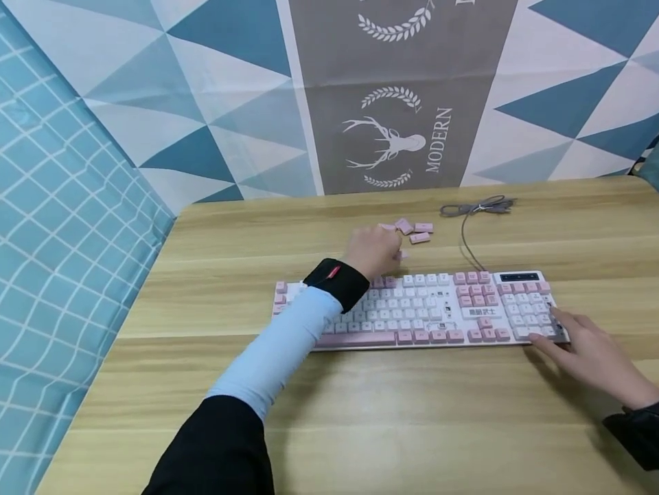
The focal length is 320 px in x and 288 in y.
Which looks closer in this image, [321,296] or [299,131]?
[321,296]

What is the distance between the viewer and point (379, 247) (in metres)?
0.441

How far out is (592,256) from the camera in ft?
1.689

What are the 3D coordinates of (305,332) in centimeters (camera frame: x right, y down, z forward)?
(-2.6, 10.4, 35.3)

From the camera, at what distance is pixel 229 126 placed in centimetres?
59.0

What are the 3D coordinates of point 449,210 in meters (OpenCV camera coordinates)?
(0.238, -0.081, 0.619)

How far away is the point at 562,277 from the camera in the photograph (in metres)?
0.494

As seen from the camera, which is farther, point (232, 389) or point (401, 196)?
point (401, 196)

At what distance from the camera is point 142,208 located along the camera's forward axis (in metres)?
0.659

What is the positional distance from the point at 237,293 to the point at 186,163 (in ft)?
1.024

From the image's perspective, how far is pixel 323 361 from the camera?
473 millimetres

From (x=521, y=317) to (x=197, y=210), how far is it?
0.680 m

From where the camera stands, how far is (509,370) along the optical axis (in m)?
0.424

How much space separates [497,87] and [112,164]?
26.86 inches

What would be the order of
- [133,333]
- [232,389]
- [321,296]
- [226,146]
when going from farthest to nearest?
[226,146], [133,333], [321,296], [232,389]

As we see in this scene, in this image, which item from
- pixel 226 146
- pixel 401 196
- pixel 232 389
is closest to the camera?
pixel 232 389

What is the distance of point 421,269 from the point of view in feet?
1.823

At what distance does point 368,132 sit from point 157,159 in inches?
16.34

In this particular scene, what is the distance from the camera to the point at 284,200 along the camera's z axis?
735 mm

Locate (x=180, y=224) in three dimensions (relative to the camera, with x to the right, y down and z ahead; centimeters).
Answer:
(-32.6, -5.5, 71.7)

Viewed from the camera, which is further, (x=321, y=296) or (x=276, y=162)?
(x=276, y=162)

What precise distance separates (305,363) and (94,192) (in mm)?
473

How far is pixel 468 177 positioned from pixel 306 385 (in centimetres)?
54.2
